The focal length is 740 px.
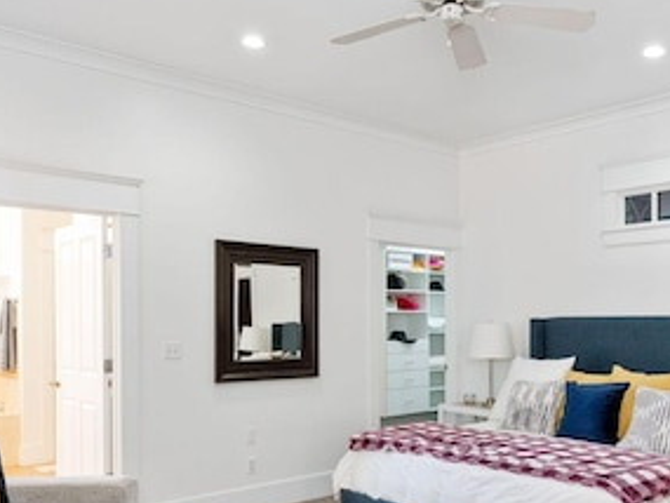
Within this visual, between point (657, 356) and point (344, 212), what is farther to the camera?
point (344, 212)

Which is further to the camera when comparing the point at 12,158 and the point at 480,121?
the point at 480,121

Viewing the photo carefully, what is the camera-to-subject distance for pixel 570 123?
18.3 ft

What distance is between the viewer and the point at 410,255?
21.6 feet

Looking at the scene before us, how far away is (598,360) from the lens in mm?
5058

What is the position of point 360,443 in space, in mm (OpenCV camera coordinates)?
(162, 1136, 4345)

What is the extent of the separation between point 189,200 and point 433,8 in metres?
2.42

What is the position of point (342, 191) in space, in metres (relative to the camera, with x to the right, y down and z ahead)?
(0.08, -0.44, 5.78)

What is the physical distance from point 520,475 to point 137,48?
3212 millimetres

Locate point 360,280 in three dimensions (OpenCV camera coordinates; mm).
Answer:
(223, 237, 5826)

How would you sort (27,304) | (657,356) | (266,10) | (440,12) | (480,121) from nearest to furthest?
1. (440,12)
2. (266,10)
3. (657,356)
4. (480,121)
5. (27,304)

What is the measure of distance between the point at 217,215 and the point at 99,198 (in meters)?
0.76

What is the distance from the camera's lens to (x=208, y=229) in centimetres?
513

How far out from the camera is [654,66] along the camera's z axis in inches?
174

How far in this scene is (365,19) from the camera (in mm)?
3971

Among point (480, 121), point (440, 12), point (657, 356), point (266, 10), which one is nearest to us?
point (440, 12)

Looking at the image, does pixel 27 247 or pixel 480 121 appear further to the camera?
pixel 27 247

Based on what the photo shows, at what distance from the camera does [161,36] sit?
441 cm

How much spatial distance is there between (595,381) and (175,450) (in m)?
2.73

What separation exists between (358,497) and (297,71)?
8.63ft

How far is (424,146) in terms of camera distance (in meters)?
6.29

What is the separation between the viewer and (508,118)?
5.65 m

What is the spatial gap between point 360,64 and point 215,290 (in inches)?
68.5
